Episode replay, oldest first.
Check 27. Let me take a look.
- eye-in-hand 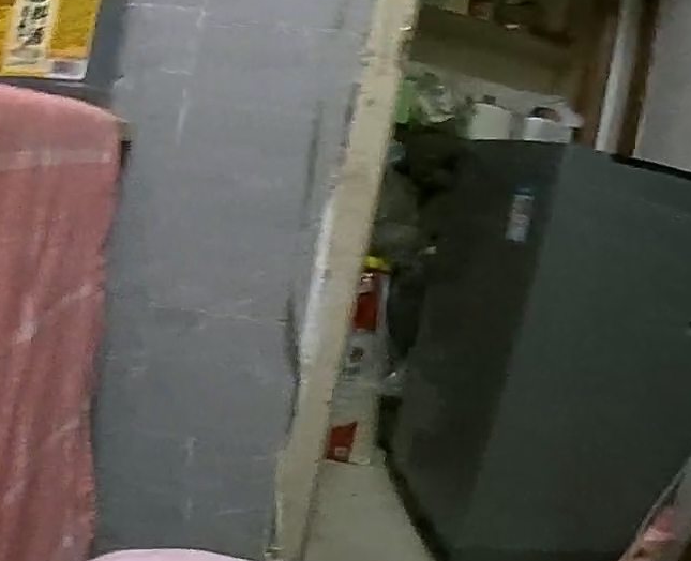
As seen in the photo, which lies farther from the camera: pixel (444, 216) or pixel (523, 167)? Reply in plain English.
The farther one is pixel (444, 216).

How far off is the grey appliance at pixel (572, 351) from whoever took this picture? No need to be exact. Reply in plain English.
The depth is 108 centimetres.

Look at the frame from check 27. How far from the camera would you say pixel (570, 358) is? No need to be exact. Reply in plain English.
Somewhere near 108 centimetres.

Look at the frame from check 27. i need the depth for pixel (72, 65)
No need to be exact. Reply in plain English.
That's 51 centimetres.

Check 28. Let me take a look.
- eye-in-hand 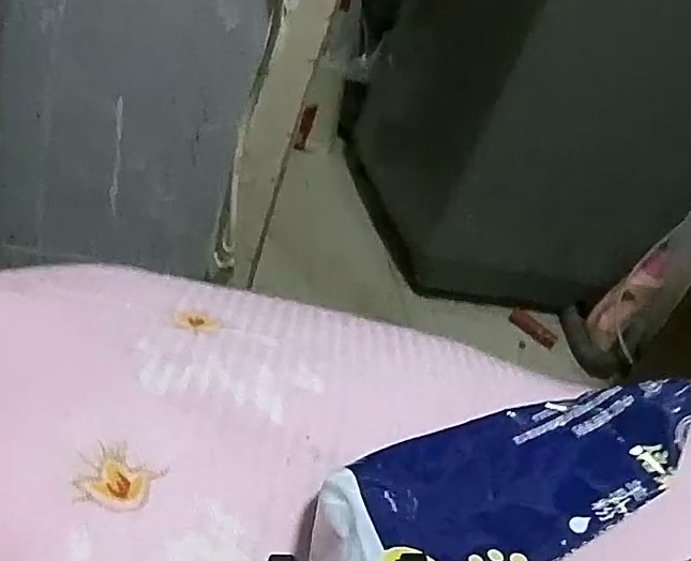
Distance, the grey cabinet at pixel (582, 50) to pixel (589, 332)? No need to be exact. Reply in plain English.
53 centimetres

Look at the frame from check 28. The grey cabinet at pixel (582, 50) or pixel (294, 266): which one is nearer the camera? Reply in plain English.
The grey cabinet at pixel (582, 50) is in front.

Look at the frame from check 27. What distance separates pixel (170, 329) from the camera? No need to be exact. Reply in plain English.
Roughly 64 centimetres.

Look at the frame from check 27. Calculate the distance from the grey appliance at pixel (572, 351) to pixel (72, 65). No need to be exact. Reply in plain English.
Roughly 89 centimetres in a straight line.

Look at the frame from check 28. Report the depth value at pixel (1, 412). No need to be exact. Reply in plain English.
About 13 centimetres from the camera.

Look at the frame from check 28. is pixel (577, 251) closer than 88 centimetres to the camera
No

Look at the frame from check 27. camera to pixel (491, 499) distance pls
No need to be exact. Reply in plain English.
That's 112 centimetres.

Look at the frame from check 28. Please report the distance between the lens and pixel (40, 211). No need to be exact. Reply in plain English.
Close to 52 centimetres.

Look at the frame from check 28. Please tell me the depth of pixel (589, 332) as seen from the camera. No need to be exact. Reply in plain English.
The depth is 116 centimetres.

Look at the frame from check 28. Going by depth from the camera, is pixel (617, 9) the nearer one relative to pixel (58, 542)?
No

